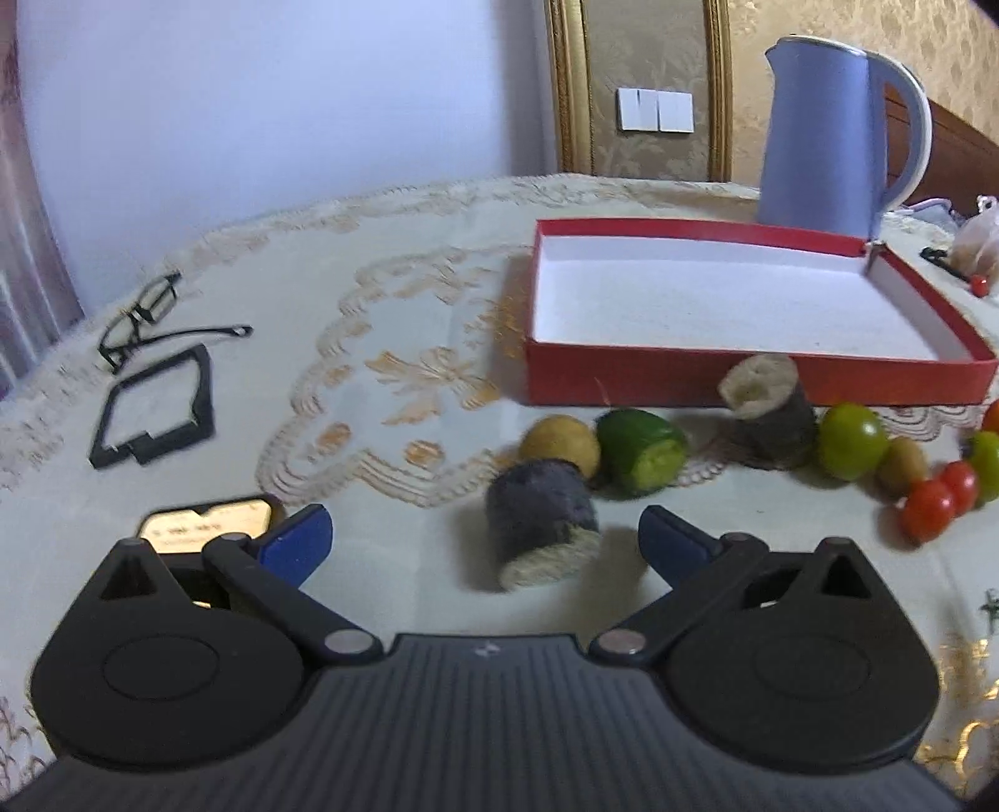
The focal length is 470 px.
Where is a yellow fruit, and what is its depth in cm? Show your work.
Location: (560, 442)
Opposite edges: (526, 433), (600, 454)
Apparent span = sqrt((600 - 526)**2 + (454 - 433)**2) = 77 px
Actual span ~ 2.9 cm
Depth = focal length * actual span / apparent span = 470 * 2.9 / 77 = 17.7 cm
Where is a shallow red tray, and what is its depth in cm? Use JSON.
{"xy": [687, 377], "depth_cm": 19.4}
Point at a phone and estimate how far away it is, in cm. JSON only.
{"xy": [206, 521], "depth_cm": 16.4}
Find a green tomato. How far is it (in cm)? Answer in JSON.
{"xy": [852, 440], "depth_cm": 14.5}
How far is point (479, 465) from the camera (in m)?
0.19
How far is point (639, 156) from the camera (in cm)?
83.5
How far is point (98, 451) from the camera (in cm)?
21.0
